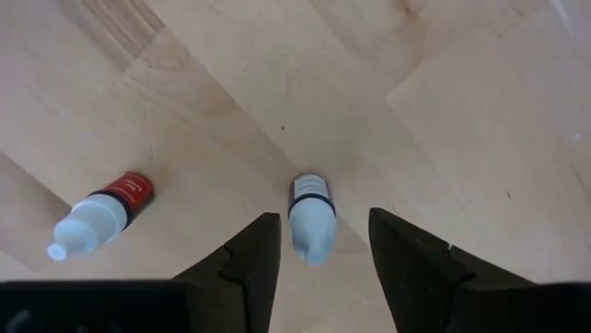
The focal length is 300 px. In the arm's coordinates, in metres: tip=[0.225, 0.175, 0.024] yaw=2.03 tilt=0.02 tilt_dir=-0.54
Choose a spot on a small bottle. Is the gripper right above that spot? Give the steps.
Small bottle: at (99, 217)
Spot straight below the gripper: (325, 218)
Gap right in the picture: about -0.077 m
Gap up in the picture: about 0.004 m
Picture right, in the arm's axes = (cos(yaw), sin(yaw)) = (cos(2.03), sin(2.03)) = (-0.443, 0.896)
Picture up, in the arm's axes = (-sin(yaw), cos(yaw)) = (-0.896, -0.443)
Move = gap right * picture right + gap up * picture up = -0.077 * (-0.443, 0.896) + 0.004 * (-0.896, -0.443) = (0.031, -0.071) m
New position = tip + move = (0.225, 0.175) + (0.031, -0.071) = (0.256, 0.104) m
Distance to move = sqrt(0.031^2 + (-0.071)^2) = 0.077 m
Lined up (within 0.02 m)? 0.077 >= 0.02, so no
